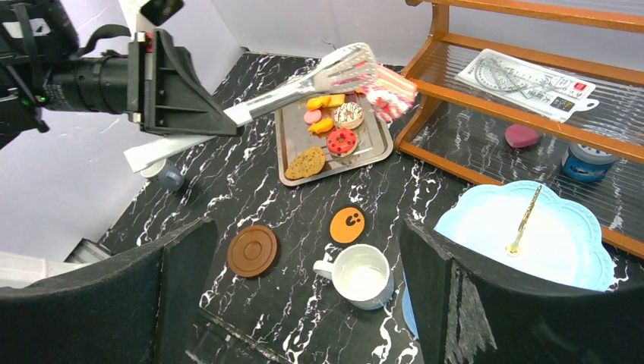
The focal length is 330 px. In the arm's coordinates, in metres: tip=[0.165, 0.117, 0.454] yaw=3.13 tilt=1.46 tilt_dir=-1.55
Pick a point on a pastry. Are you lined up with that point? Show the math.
Pastry: at (387, 91)
Where the gripper would land if lowered straight down: (408, 347)
Gap right in the picture ≈ 0.043 m (as if seen from straight overhead; perspective puts the point's pixel left of the landing spot)
Gap up in the picture ≈ 0.211 m
Picture right, in the arm's axes = (cos(yaw), sin(yaw)) = (cos(3.13), sin(3.13)) = (-1.000, 0.012)
Picture up, in the arm's axes = (-sin(yaw), cos(yaw)) = (-0.012, -1.000)
Move = gap right × picture right + gap up × picture up = 0.043 × (-1.000, 0.012) + 0.211 × (-0.012, -1.000) = (-0.046, -0.210) m
New position = tip + move = (0.165, 0.117) + (-0.046, -0.210) = (0.119, -0.093) m
Length of the move = √((-0.046)² + (-0.210)²) = 0.215 m
Lined up (within 0.02 m)? 0.215 ≥ 0.02, so no
